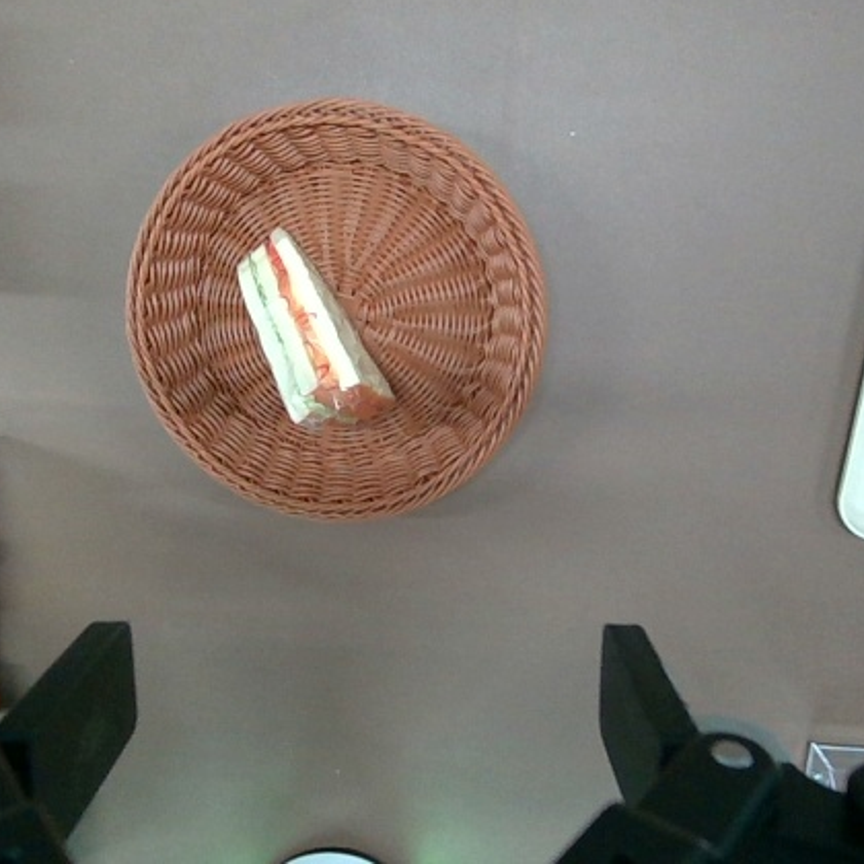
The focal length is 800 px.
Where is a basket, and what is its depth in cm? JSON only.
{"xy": [439, 258], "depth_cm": 58.1}
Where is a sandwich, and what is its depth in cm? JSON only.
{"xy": [311, 334], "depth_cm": 51.2}
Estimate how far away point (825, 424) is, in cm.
61.3
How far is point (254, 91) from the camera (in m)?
0.576
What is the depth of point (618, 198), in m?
0.583
